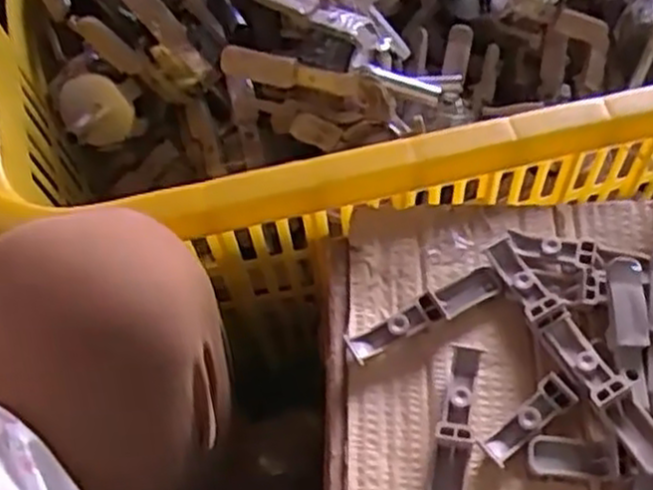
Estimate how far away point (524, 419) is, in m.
0.418
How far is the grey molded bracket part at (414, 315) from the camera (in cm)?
44.7
